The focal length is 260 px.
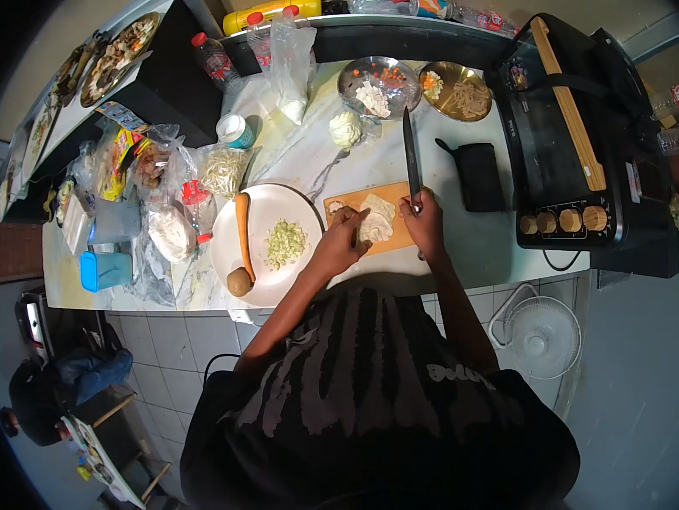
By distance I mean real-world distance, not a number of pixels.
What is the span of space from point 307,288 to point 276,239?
0.156 meters

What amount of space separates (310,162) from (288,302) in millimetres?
304

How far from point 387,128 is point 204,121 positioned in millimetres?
464

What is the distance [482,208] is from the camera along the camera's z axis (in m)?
0.530

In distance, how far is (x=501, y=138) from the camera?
1.728ft

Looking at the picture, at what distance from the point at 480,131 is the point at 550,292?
4.969 feet

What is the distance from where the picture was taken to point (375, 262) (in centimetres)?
54.4

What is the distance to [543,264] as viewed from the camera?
52.4 centimetres

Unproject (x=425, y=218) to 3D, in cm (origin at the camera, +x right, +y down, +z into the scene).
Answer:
(15.0, -6.5, 44.0)

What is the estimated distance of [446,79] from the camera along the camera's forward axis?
517 millimetres

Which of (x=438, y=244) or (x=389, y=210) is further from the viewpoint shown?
(x=389, y=210)

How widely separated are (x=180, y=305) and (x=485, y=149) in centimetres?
84.3

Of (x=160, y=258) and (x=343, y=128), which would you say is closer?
(x=343, y=128)

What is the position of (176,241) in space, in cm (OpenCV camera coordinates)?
(-37.0, -3.2, 50.7)

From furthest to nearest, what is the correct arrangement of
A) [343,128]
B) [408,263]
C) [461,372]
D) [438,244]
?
1. [408,263]
2. [343,128]
3. [438,244]
4. [461,372]

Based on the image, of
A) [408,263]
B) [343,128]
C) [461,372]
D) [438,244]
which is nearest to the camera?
[461,372]

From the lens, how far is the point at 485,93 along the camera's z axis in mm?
499

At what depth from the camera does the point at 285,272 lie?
0.549 m

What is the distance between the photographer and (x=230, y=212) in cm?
52.7

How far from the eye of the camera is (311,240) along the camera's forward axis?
539mm

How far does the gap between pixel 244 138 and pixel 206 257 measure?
0.282 meters

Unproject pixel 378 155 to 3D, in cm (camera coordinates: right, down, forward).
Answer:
(8.1, -21.9, 53.8)

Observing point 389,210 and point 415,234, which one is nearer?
point 415,234
